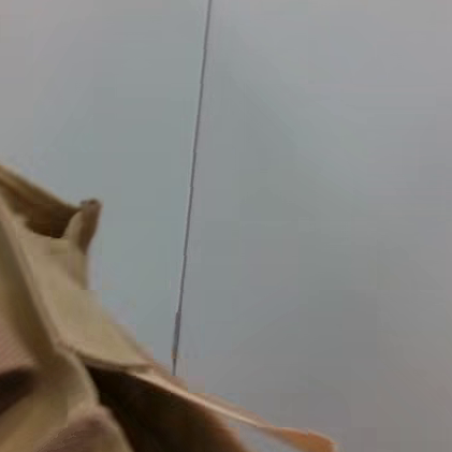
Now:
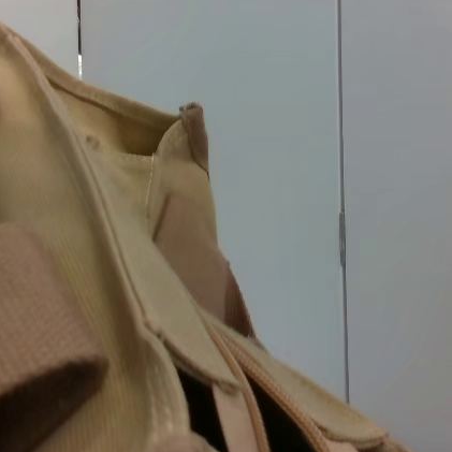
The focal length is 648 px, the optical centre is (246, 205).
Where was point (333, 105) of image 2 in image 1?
[183, 215]
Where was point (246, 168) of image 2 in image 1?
[97, 260]
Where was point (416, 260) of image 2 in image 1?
[238, 358]
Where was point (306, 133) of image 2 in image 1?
[157, 236]
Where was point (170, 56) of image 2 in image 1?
[38, 148]
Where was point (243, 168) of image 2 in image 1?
[94, 259]
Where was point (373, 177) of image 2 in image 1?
[210, 281]
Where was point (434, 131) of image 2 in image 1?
[264, 249]
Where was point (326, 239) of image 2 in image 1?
[163, 333]
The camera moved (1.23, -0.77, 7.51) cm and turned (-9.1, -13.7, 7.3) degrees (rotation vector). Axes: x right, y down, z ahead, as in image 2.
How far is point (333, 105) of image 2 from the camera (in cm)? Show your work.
Match in image 1: (183, 215)
Lens distortion: small
With the camera's turn undone = (183, 215) rotated by (9.1, 13.7, -7.3) degrees = (334, 109)
Parallax in y = 109 − 105 = 4 px, too small to triangulate
Depth by eye ≈ 58.2 cm
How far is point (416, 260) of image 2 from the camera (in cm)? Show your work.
Match in image 1: (238, 358)
Lens distortion: small
With the camera's turn undone = (238, 358) rotated by (9.1, 13.7, -7.3) degrees = (407, 245)
Parallax in y = 245 − 260 = -15 px
Pixels from centre = 245 − 205 = 40 px
Depth = (focal length × move down − pixels from centre × move ahead) ÷ parallax = (648 × (-0.77) − 40 × 7.51) ÷ (-15) = (-498.96 − 300.4) ÷ (-15) = -799.36 ÷ (-15) = 53.3 cm
